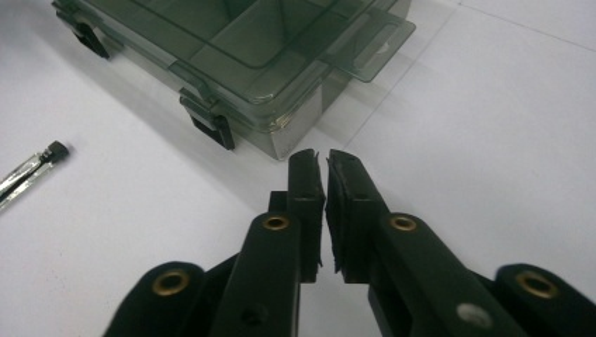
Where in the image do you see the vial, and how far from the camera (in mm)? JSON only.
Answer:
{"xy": [31, 169], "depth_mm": 162}

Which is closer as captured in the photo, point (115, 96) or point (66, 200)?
point (66, 200)

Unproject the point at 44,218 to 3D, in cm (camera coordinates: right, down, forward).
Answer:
(-12.9, 2.6, 15.5)

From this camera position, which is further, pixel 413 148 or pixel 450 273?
pixel 413 148

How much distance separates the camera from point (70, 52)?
208mm

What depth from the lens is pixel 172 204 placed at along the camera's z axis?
0.152 metres

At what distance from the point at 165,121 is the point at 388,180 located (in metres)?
0.127

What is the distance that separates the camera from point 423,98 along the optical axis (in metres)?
0.165

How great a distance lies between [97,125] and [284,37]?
123 millimetres

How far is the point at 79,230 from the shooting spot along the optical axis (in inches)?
5.92

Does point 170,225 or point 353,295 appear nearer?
point 353,295

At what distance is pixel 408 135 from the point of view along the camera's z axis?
0.156 m

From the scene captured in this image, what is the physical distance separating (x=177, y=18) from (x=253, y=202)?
113 millimetres

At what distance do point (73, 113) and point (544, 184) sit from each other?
0.256 meters

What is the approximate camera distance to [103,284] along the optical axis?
0.453ft

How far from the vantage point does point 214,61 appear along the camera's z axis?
12.2 centimetres

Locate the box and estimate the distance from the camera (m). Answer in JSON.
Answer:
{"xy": [232, 48], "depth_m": 0.133}

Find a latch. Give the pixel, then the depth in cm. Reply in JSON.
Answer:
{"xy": [212, 127], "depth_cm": 14.0}

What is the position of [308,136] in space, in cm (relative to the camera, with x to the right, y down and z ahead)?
(0.6, -1.6, 16.1)

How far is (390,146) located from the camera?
0.154 metres
